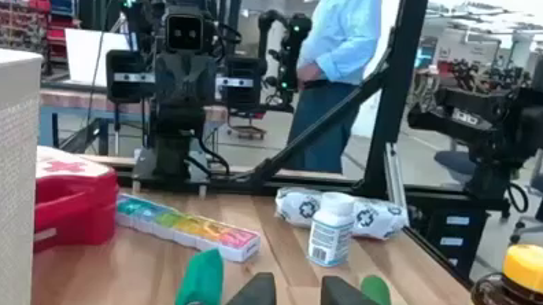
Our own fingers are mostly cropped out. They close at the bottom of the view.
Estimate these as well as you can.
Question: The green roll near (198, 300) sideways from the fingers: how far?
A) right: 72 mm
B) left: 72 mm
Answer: B)

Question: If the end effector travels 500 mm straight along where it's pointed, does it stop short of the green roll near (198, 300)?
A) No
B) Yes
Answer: A)

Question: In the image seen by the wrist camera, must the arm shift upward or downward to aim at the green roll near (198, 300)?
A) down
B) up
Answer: A)

